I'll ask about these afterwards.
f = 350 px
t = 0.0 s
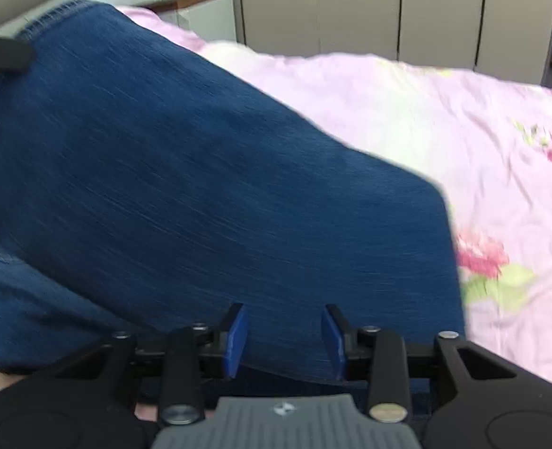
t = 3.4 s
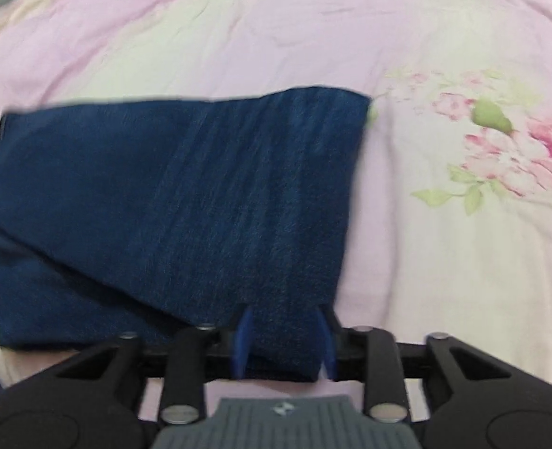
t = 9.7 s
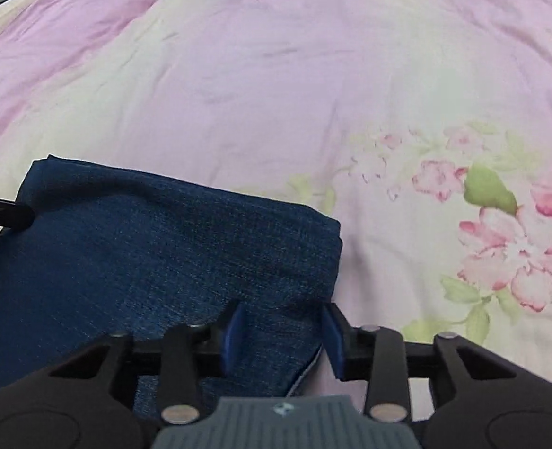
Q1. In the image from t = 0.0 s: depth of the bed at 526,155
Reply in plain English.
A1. Roughly 17.4 inches.

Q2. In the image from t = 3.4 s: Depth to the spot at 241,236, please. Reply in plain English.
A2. The camera is 8.7 inches from the spot at 241,236.

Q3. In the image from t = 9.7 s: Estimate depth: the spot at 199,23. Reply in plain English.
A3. About 18.6 inches.

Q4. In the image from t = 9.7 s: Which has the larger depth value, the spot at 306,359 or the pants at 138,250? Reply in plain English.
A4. The pants at 138,250.

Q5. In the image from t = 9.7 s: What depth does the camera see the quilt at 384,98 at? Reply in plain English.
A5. That's 10.4 inches.

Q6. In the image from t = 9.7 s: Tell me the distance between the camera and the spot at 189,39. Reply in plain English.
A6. Close to 17.3 inches.

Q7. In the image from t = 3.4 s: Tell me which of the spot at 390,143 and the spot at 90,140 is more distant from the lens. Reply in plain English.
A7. Farther: the spot at 90,140

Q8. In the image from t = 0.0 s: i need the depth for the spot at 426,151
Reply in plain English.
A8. About 17.9 inches from the camera.

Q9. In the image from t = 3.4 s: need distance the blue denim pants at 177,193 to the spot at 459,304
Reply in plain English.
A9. 8.0 inches

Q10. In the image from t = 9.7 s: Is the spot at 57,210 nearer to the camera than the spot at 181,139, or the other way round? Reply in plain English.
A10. The spot at 57,210 is in front.

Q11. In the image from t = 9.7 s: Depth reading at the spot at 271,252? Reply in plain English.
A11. Estimated at 6.0 inches.

